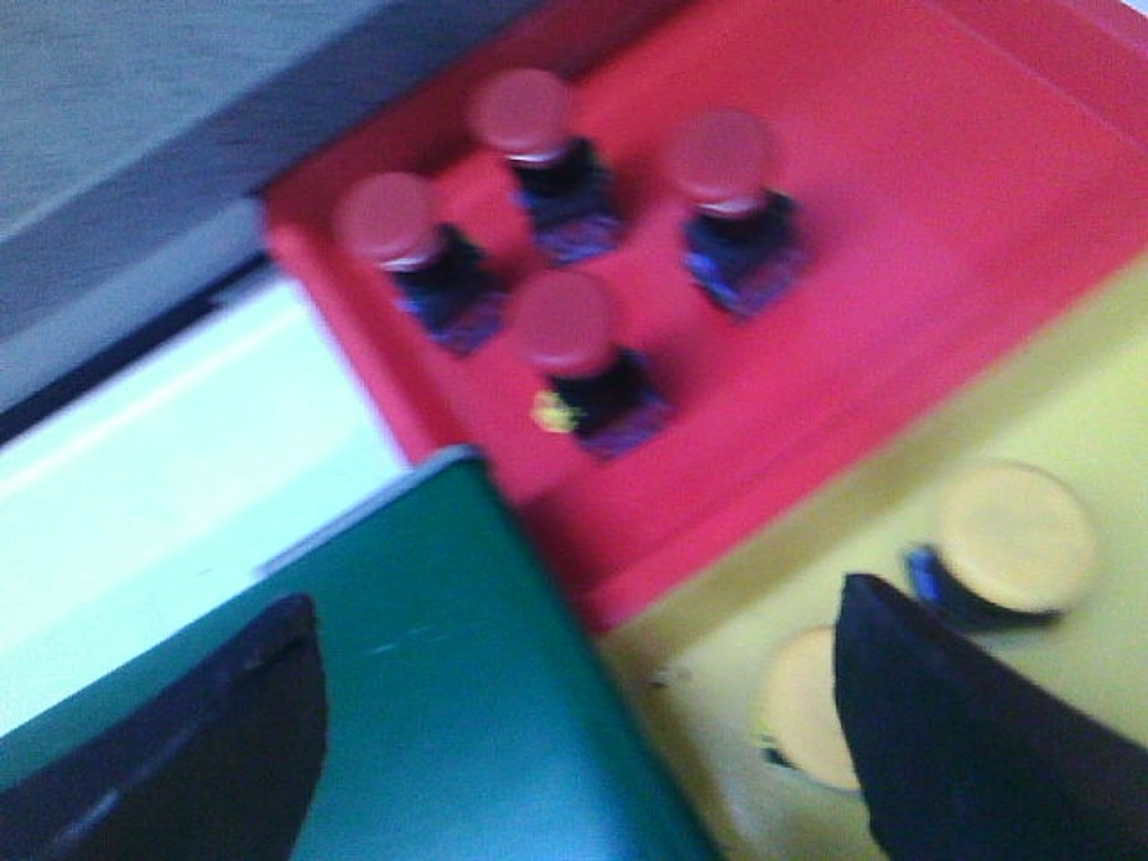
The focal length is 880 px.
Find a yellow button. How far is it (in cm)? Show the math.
Pixel: (1014, 530)
Edge pixels: (1014, 609), (1022, 464)
Size in pixels = sqrt((1022 - 1014)**2 + (609 - 464)**2) = 145 px
Physical size ~ 3.7 cm
Depth = focal length * physical size / size in pixels = 880 * 3.7 / 145 = 22.5 cm
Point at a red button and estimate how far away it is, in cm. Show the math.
Pixel: (564, 314)
Edge pixels: (565, 271), (565, 377)
Size in pixels = 377 - 271 = 106 px
Physical size ~ 3.6 cm
Depth = focal length * physical size / size in pixels = 880 * 3.6 / 106 = 29.9 cm
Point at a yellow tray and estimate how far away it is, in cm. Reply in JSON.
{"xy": [1062, 408], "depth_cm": 31.0}
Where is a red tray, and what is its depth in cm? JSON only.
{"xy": [965, 180], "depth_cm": 35.7}
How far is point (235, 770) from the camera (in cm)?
8.6
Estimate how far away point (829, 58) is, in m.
0.399
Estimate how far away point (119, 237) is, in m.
0.350
